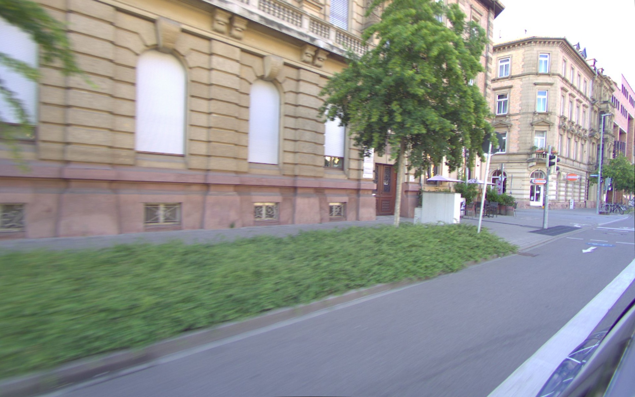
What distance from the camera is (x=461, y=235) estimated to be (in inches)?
310

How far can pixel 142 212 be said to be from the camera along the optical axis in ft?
28.7

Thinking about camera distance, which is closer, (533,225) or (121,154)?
(121,154)

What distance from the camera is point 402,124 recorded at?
26.0 feet

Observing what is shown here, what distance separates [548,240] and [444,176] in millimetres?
6829

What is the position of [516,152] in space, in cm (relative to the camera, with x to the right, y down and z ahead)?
(2012, -400, 3244)

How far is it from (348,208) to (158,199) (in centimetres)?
741

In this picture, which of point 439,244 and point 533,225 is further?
point 533,225

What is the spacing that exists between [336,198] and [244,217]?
413cm

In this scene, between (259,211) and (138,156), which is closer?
(138,156)

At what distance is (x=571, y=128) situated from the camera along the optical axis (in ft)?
113

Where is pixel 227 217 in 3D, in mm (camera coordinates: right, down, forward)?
(-2640, 671, 10133)

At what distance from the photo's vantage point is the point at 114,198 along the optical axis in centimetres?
825

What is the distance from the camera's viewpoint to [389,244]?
6.80 meters

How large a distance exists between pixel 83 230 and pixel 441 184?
1651 centimetres

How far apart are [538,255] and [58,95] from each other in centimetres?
1216

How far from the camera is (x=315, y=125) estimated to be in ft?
40.7

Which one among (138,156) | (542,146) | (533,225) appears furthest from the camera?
(542,146)

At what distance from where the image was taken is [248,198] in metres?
10.8

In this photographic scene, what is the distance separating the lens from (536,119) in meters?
31.4

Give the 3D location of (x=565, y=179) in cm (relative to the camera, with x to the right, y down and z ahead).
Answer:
(2594, -149, 3376)

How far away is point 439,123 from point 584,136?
41.6 m

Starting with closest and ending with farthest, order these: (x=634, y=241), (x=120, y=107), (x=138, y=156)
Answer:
(x=120, y=107), (x=138, y=156), (x=634, y=241)
